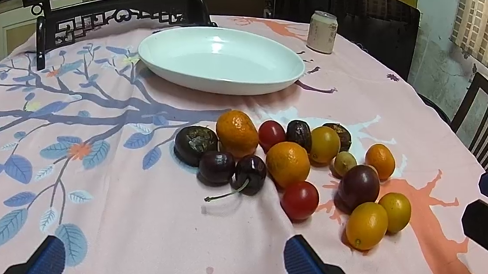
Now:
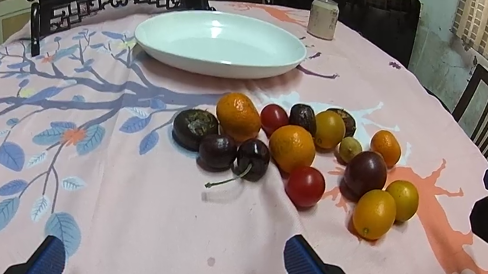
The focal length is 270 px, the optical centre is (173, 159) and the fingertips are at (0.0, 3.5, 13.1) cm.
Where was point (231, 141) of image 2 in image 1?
[230, 157]
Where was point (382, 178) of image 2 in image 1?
[375, 192]
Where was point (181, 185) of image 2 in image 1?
[182, 199]
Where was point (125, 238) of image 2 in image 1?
[130, 248]
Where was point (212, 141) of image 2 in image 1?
[212, 157]
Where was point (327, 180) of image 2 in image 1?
[321, 194]
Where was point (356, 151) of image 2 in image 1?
[351, 165]
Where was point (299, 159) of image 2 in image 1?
[294, 174]
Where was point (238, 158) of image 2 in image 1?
[236, 174]
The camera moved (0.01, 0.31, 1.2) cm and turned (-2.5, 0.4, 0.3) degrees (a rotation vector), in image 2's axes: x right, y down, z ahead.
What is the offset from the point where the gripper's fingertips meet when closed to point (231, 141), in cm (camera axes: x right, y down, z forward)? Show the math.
Match in image 1: (230, 157)
Lens distortion: small
With the camera's turn undone = (230, 157) rotated by (2.5, -0.4, -0.3) degrees = (228, 145)
Parallax in y = 145 - 141 = 4 px, too small to triangulate
Depth: about 20.9 cm
Right of the camera: about 4.6 cm
Down from the camera: about -1.5 cm
From the fingertips = (right, down, depth) - fingertips = (4.6, -1.5, 20.9) - (0.0, 3.5, 13.1) = (4.6, -5.0, 7.8) cm
Between the fingers? no
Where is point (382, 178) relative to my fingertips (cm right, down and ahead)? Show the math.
Match in image 1: (375, 192)
Lens distortion: too large to triangulate
Depth: about 17.2 cm
Right of the camera: about 17.1 cm
Down from the camera: about 1.6 cm
From the fingertips = (right, down, depth) - fingertips = (17.1, 1.6, 17.2) - (0.0, 3.5, 13.1) = (17.1, -1.9, 4.1) cm
Between the fingers? no
